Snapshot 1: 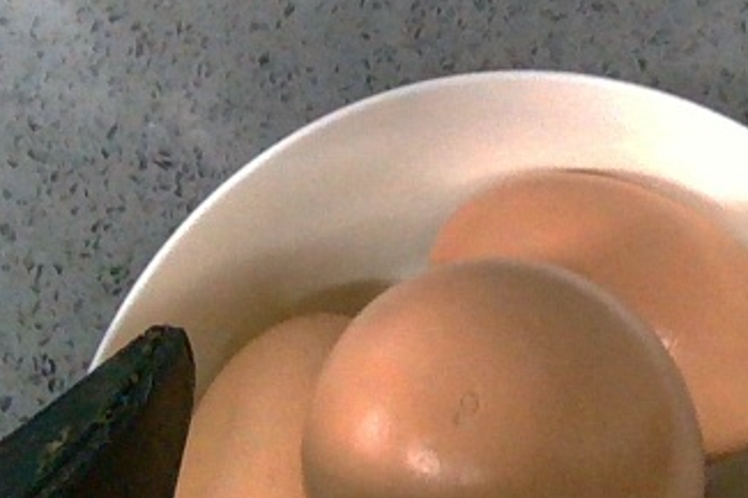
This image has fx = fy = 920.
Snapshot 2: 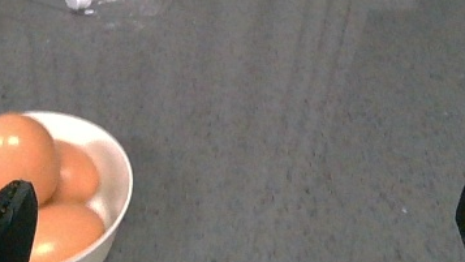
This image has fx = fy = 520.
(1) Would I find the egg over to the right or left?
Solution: left
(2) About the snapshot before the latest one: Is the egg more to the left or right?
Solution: right
